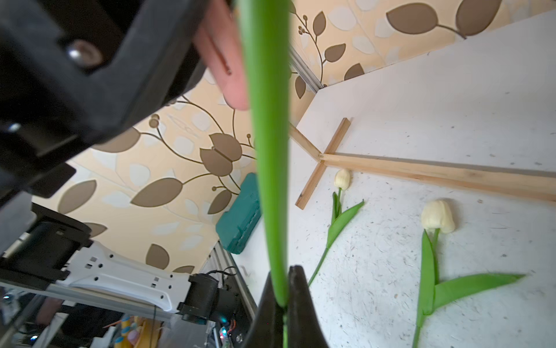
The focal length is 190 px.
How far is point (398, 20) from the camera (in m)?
0.47
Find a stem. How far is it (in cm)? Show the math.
Position in the image: (441, 25)
Endpoints: (438, 24), (466, 37)
Apparent size = √((466 - 438)² + (37 - 24)²) = 31 px
True size ≈ 6.3 cm
Depth = focal length · true size / apparent size = 190 · 6.3 / 31 = 38.6 cm
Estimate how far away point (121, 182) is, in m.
0.60
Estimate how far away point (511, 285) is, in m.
0.21
